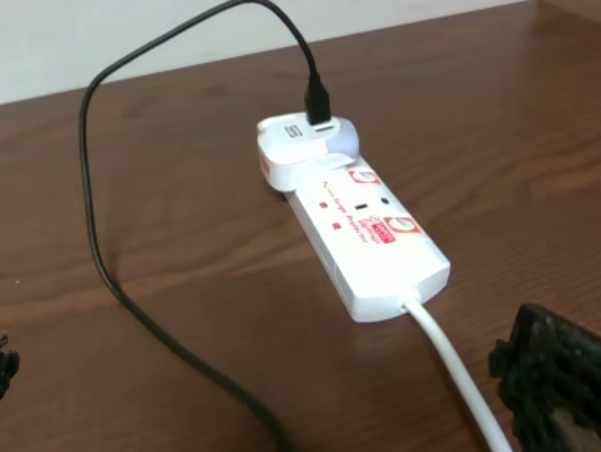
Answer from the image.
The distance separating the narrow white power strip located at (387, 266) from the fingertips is 20.4 cm.
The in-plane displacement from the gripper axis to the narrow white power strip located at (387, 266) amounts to 8.0 cm to the right and 9.3 cm down.
